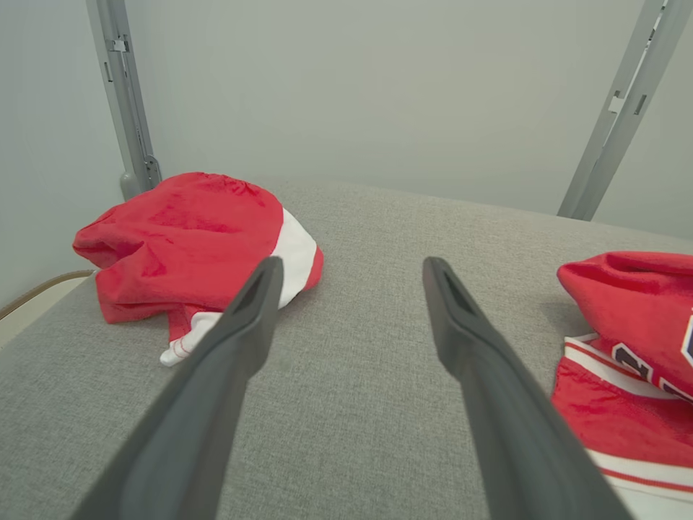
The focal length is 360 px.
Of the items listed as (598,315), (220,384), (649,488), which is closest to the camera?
(220,384)

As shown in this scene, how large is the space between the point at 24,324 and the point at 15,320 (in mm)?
15

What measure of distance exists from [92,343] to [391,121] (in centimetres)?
64.1

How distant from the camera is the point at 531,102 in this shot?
648mm

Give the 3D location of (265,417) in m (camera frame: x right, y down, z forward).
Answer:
(-0.047, 0.091, 0.205)

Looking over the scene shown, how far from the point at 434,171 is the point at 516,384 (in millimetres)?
733

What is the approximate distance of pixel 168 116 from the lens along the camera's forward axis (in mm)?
786

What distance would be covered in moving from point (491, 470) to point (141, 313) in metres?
0.246

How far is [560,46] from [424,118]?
25.5 centimetres

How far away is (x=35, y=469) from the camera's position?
176 millimetres

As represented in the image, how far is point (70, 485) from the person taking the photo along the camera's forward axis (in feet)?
0.565

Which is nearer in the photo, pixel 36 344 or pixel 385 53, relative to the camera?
pixel 36 344

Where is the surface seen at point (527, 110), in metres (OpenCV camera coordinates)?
(0.340, -0.281, 0.657)

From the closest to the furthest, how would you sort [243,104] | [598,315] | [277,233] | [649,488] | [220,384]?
1. [220,384]
2. [649,488]
3. [598,315]
4. [277,233]
5. [243,104]

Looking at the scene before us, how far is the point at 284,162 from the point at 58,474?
2.332 feet

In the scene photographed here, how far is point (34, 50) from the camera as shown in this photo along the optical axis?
1.578ft

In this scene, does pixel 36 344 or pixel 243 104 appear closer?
pixel 36 344

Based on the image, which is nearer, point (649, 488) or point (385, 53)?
point (649, 488)

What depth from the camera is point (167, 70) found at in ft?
2.385

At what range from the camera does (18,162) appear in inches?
19.39

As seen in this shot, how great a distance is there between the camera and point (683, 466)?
7.12 inches

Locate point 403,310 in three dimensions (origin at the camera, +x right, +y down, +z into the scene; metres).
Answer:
(0.044, 0.039, 0.275)

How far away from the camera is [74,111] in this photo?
57.3 centimetres
